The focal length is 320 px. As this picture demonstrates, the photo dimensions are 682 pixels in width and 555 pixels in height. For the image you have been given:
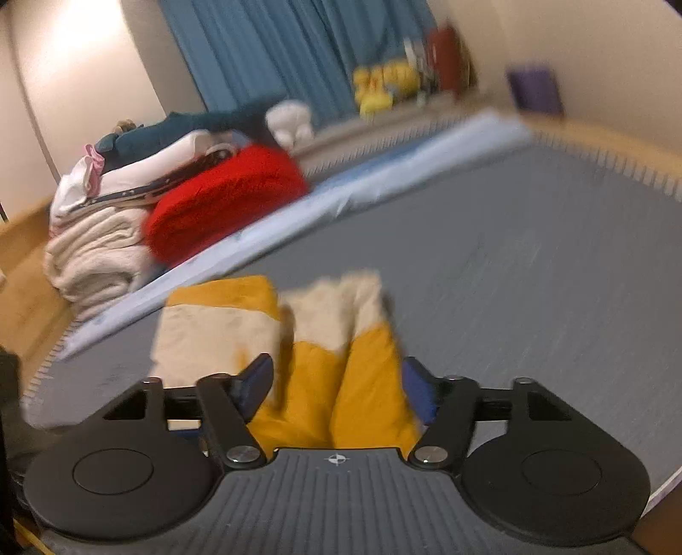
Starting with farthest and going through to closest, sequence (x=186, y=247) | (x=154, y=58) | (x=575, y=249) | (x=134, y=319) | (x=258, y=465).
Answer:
(x=154, y=58)
(x=186, y=247)
(x=134, y=319)
(x=575, y=249)
(x=258, y=465)

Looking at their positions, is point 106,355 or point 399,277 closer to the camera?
point 399,277

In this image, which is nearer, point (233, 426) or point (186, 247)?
point (233, 426)

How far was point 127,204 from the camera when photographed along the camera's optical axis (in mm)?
966

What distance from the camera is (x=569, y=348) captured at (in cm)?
28.1

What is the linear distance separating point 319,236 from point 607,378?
67.7cm

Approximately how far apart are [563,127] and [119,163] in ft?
5.213

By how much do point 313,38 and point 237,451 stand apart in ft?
7.315

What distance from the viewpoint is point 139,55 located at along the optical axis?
1.000 m

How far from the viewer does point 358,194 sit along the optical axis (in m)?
0.833

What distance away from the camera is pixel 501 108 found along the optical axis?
3.952 ft

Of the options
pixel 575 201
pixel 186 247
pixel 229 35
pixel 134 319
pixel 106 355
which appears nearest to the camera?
pixel 575 201

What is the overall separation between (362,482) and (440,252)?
514 millimetres

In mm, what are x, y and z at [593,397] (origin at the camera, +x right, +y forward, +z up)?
(247, 225, -107)

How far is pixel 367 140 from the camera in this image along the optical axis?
134.6cm

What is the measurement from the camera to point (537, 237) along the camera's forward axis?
450mm

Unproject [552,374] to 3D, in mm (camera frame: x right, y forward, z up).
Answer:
(219, 269, -90)

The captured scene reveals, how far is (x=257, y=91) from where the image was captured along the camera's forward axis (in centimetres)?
173.8

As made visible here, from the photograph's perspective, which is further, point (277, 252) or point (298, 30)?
point (298, 30)

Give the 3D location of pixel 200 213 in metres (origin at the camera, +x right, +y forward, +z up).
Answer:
(-0.445, 0.924, 0.235)

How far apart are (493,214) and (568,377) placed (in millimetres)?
385

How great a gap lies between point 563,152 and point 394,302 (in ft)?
2.231

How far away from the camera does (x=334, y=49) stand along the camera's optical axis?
1.636 meters
